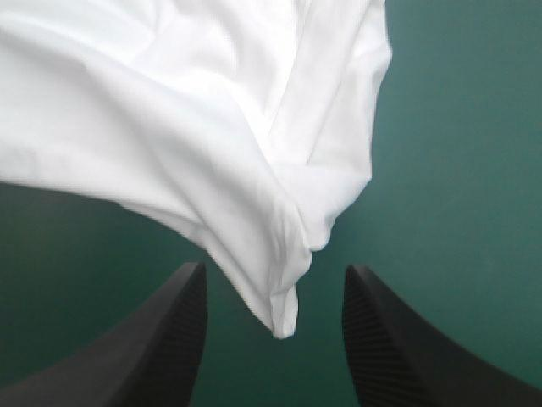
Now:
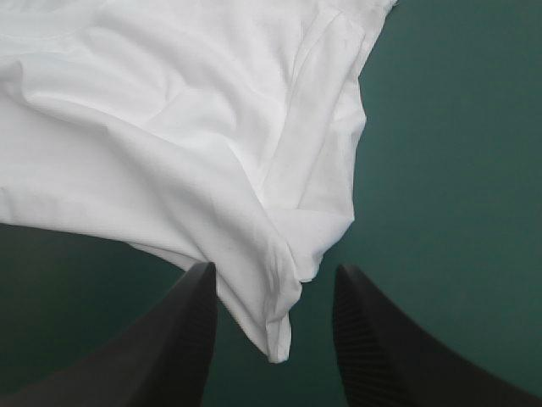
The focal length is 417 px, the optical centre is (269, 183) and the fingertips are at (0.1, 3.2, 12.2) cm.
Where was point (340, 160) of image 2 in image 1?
[358, 107]
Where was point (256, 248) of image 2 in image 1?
[260, 210]
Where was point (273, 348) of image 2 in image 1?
[277, 322]
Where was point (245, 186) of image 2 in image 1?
[247, 137]
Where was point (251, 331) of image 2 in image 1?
[254, 303]
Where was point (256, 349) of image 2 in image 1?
[258, 322]
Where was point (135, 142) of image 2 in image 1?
[118, 84]
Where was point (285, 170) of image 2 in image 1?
[294, 119]
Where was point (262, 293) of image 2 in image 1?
[267, 261]
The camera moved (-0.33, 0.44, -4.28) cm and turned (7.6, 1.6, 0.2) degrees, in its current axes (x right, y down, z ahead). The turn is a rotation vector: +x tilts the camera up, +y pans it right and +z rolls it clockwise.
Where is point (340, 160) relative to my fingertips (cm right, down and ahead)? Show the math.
Match in image 1: (358, 107)
Lens distortion: small
Corrected for the turn = (358, 107) rotated by (-7.6, -1.6, -0.2) degrees = (344, 163)
Disparity in x = 344 - 340 = 4 px, too small to triangulate
Depth ≈ 31.4 cm
Right of the camera = (x - centre x) × depth / focal length = (340 - 269) × 31.4 / 417 = 5.3 cm
Down from the camera = (y - centre y) × depth / focal length = (160 - 183) × 31.4 / 417 = -1.7 cm
Offset = (right, down, depth) - fingertips = (5.3, -1.7, 31.4) - (0.1, 3.2, 12.2) = (5.2, -4.9, 19.2) cm
Between the fingers? no
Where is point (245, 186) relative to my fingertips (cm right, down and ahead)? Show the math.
Match in image 1: (247, 137)
Lens distortion: small, but the shift is too small to rely on once the turn is undone
Depth ≈ 29.3 cm
Right of the camera = (x - centre x) × depth / focal length = (245 - 269) × 29.3 / 417 = -1.7 cm
Down from the camera = (y - centre y) × depth / focal length = (186 - 183) × 29.3 / 417 = 0.2 cm
Offset = (right, down, depth) - fingertips = (-1.7, 0.2, 29.3) - (0.1, 3.2, 12.2) = (-1.8, -3.0, 17.1) cm
Between the fingers? no
